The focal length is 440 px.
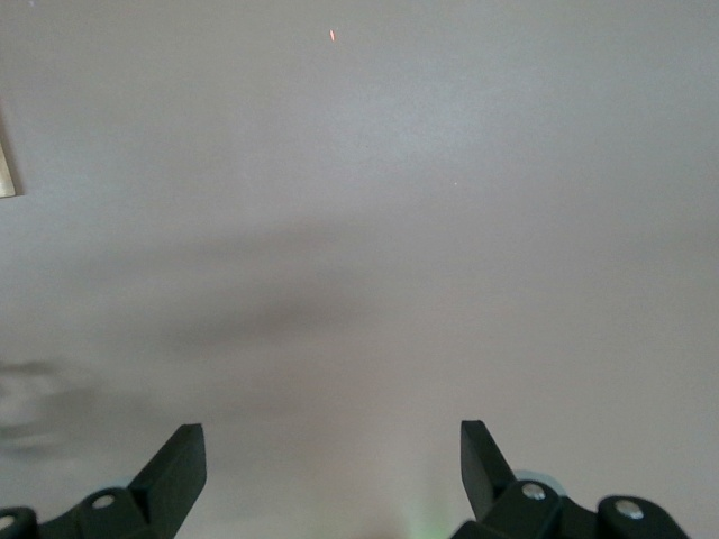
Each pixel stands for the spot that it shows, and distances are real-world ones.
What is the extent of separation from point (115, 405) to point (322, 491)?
0.326 m

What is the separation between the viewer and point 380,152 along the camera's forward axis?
54.1 centimetres

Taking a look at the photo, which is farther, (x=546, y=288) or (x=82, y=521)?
(x=546, y=288)

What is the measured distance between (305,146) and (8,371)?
512mm

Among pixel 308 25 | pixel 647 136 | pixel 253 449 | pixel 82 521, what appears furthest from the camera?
pixel 253 449

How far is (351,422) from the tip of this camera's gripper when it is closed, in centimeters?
48.9

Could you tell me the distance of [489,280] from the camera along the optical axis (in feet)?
1.909

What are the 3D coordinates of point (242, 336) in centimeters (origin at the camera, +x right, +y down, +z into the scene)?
(-16.4, 8.9, 59.2)

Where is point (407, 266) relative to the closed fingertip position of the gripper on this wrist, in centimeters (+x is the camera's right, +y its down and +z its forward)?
(7.0, -6.6, 41.2)

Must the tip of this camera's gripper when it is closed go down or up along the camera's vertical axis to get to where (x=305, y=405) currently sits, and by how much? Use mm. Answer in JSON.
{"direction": "down", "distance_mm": 132}

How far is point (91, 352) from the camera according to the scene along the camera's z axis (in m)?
0.592

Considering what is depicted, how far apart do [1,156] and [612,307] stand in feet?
2.657

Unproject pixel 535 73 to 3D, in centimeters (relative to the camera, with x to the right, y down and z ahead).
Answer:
(21.0, -24.0, 52.4)

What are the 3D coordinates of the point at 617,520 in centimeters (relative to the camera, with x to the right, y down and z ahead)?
(5.4, 5.3, 9.2)

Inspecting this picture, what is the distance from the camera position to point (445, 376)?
61.3cm

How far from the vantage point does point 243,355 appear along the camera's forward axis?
599mm

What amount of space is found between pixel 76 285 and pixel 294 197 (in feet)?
1.031

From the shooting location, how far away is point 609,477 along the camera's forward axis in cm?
65.7

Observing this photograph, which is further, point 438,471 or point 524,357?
point 438,471

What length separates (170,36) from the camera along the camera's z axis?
506 millimetres

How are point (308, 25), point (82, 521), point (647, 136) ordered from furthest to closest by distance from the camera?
point (647, 136), point (308, 25), point (82, 521)

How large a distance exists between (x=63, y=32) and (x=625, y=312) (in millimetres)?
793

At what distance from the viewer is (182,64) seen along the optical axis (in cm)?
51.3

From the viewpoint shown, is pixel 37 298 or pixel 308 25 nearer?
pixel 308 25

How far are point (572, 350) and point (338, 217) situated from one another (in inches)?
14.81

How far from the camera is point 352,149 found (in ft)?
1.770

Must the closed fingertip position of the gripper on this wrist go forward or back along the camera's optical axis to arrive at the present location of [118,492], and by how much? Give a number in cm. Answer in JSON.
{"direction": "back", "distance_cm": 5.5}
